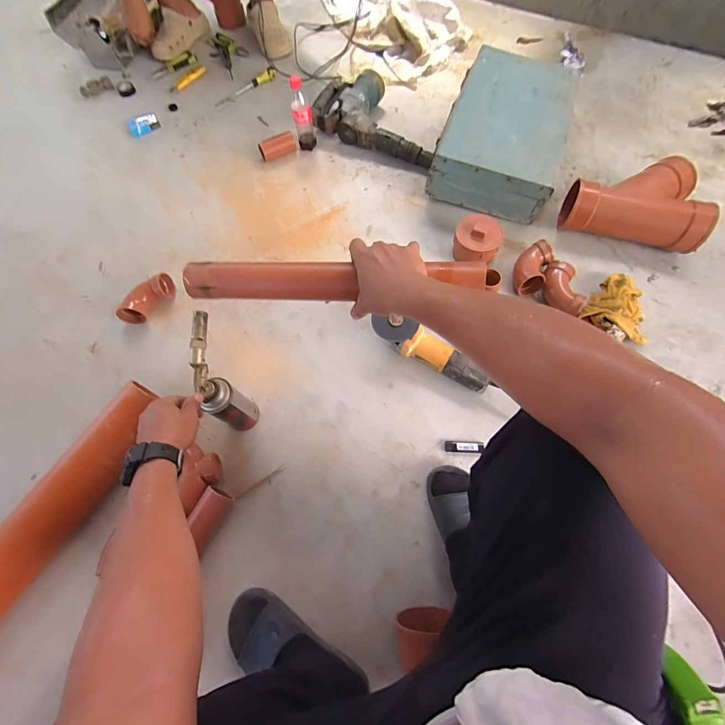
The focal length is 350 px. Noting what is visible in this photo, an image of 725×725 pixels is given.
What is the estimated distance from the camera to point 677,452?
0.653ft

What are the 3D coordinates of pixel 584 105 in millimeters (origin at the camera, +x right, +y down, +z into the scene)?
(685, -790, 1065)

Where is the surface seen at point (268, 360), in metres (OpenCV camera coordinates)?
(-0.217, -0.004, 0.802)

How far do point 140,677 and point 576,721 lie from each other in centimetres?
29.5

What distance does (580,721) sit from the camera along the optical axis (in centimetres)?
20.1

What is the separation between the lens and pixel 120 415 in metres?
0.665

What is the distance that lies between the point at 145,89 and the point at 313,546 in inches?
58.46

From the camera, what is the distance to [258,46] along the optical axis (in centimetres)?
120.3

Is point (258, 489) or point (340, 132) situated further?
point (340, 132)

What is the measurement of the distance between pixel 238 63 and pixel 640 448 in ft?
5.112

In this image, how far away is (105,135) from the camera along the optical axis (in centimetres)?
108.5

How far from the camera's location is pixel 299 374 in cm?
78.3

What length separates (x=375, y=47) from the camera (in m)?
1.182

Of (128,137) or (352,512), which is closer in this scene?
(352,512)

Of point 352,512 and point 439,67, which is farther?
point 439,67

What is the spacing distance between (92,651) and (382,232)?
35.45 inches

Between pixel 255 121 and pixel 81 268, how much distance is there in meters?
0.673

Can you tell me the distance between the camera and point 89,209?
97.5cm

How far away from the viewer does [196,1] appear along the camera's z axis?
46.71 inches

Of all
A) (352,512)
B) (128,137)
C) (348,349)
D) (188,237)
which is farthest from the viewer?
(128,137)

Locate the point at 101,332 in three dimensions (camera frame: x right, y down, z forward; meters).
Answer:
(-0.631, -0.071, 0.836)

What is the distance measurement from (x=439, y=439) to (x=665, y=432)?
1.679ft

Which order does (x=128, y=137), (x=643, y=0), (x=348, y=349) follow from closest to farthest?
1. (x=348, y=349)
2. (x=128, y=137)
3. (x=643, y=0)
